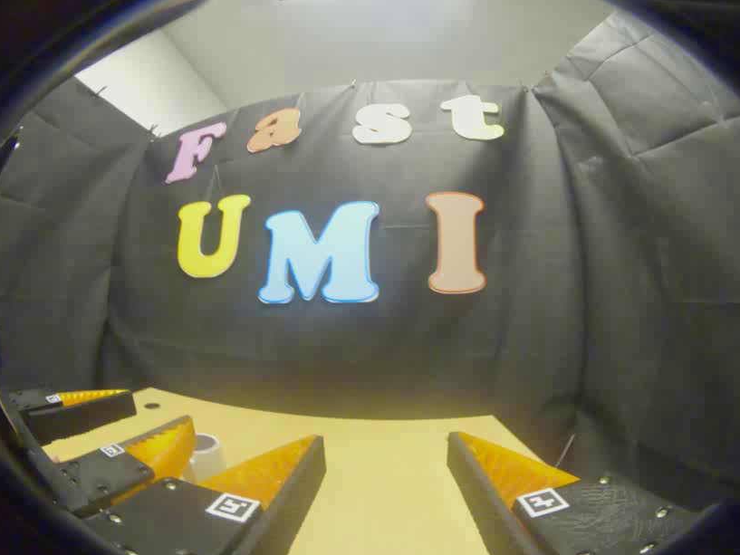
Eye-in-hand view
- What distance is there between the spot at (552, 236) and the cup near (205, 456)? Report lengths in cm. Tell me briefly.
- Going straight from the spot at (552, 236) to the cup near (205, 456) covers 92.3 centimeters.
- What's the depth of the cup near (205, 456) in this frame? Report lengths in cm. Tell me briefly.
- The camera is separated from the cup near (205, 456) by 27.8 centimeters.
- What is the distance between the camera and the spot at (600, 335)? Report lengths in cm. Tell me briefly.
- The camera is separated from the spot at (600, 335) by 54.3 centimeters.
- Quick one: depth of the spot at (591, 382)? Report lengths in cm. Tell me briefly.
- The spot at (591, 382) is at a depth of 54.3 centimeters.
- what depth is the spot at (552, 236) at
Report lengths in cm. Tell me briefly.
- The spot at (552, 236) appears at a camera distance of 67.9 centimeters.
